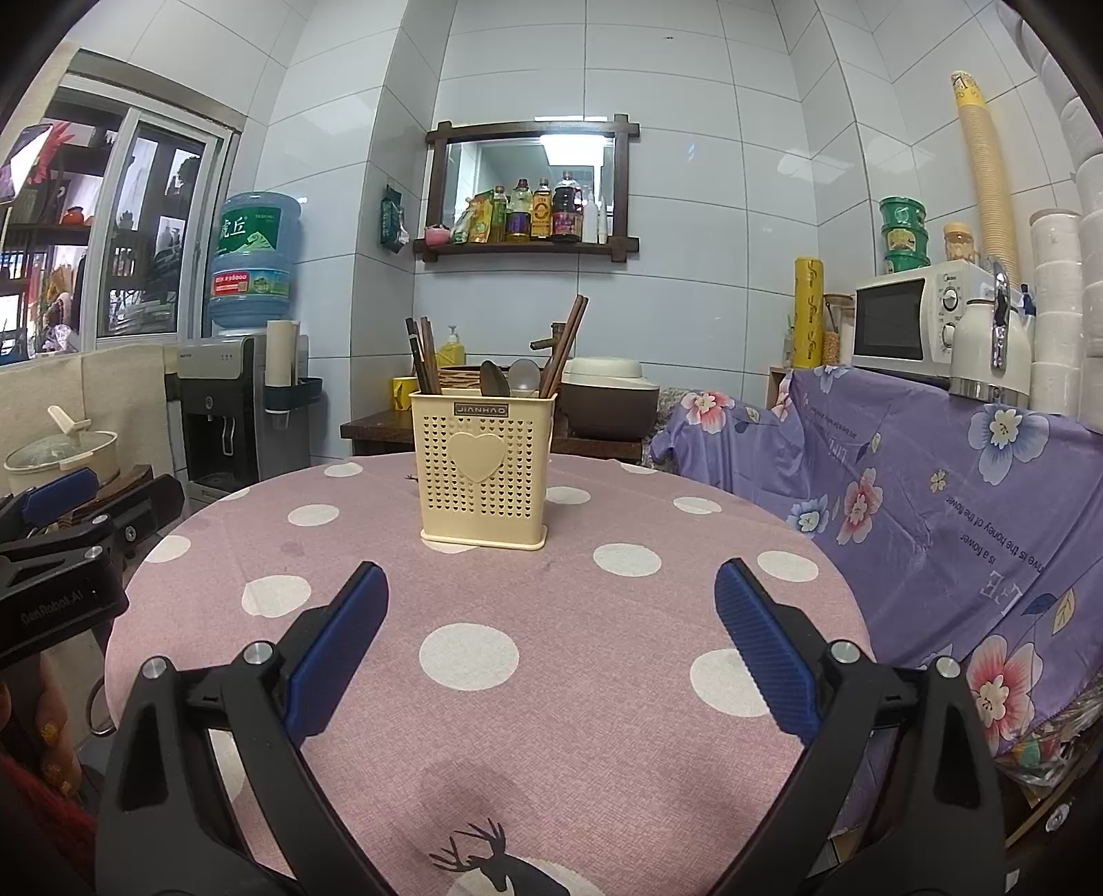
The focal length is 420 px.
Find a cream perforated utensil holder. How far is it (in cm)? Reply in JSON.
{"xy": [482, 473], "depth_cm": 41.0}
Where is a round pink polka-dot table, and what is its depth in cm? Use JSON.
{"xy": [551, 689], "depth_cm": 23.2}
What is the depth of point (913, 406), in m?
0.567
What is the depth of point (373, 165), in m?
0.986
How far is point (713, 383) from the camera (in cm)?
137.4
